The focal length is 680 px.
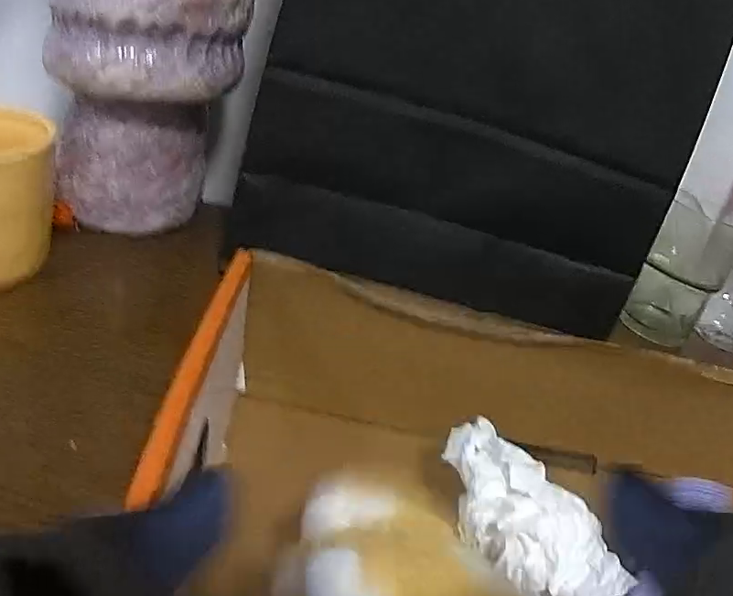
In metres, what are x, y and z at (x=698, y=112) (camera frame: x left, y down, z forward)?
(-0.192, -0.110, 0.355)

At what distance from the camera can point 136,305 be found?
1.192ft

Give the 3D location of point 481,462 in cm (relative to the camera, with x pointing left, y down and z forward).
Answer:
(-4.4, 6.4, 25.8)

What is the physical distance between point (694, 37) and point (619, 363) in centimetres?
19.8

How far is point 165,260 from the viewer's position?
1.352 feet

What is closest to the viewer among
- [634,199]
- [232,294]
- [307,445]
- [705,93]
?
[232,294]

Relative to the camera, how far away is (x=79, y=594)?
0.245 ft

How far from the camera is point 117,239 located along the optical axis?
1.374 feet

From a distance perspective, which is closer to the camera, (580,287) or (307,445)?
(307,445)

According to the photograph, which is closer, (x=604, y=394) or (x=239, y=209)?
(x=604, y=394)

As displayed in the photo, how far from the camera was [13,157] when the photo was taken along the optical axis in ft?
1.028

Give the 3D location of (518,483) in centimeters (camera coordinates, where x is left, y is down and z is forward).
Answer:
(-5.8, 7.2, 25.2)

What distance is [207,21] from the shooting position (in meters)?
0.364

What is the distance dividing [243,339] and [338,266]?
13.3 centimetres

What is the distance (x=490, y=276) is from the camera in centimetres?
41.4

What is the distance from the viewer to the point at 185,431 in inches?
7.35

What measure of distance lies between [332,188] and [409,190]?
45 mm

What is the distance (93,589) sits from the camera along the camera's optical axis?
0.243 feet

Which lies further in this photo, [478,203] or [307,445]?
[478,203]

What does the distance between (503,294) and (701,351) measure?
0.652 ft

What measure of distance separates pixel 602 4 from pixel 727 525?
12.82 inches

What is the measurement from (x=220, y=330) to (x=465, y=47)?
8.79 inches

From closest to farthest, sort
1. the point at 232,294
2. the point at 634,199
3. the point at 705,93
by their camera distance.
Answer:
1. the point at 232,294
2. the point at 705,93
3. the point at 634,199
